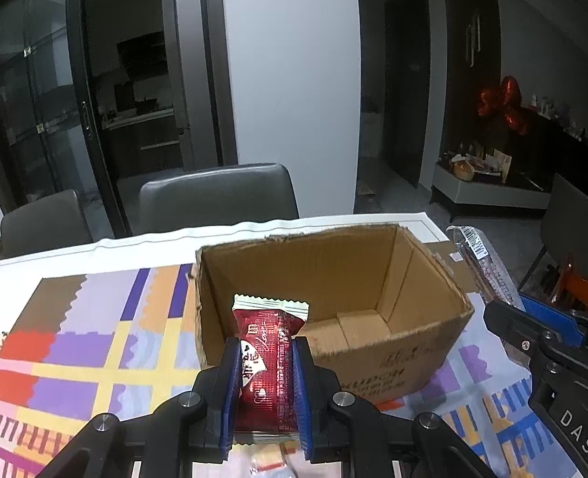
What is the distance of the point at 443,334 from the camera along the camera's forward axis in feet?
0.69

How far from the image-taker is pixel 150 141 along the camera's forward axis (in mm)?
2892

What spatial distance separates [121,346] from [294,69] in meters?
1.23

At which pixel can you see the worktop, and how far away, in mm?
(36, 273), 489 mm

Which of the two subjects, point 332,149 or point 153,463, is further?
point 332,149

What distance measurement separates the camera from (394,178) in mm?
2984

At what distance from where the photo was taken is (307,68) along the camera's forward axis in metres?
1.13

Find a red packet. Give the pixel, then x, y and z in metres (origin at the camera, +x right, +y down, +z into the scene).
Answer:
(269, 366), at (-0.009, 0.048, 0.101)

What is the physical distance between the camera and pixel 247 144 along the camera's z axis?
1281 mm

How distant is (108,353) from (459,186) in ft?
7.82

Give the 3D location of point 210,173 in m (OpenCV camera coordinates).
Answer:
(-0.193, -0.157, 0.639)

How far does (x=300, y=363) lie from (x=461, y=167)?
7.822 feet

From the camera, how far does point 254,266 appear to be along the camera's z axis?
1.007 feet

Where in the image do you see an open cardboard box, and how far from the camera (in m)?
[408, 366], 0.228 m

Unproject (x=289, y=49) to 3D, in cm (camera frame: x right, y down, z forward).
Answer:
(0.3, -84.3, 106.4)

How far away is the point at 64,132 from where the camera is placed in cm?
116.2

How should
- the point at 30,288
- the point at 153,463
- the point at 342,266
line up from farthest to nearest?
the point at 30,288 → the point at 342,266 → the point at 153,463

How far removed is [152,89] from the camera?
288.7 centimetres

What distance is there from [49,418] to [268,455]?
0.31m

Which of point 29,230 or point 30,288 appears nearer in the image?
point 30,288
